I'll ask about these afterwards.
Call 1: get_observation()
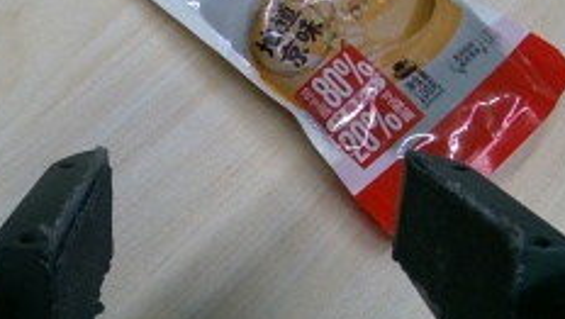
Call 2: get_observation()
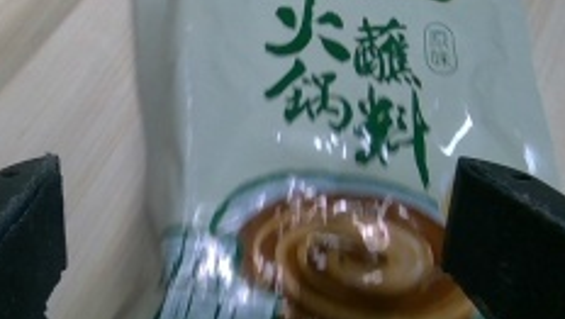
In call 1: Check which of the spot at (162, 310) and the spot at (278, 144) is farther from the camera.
the spot at (278, 144)
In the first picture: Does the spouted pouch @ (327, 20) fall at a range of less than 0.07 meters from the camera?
no
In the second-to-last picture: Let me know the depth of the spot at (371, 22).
0.163 meters
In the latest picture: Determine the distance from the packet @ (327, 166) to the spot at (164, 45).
0.055 meters
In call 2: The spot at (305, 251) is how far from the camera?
0.115 meters
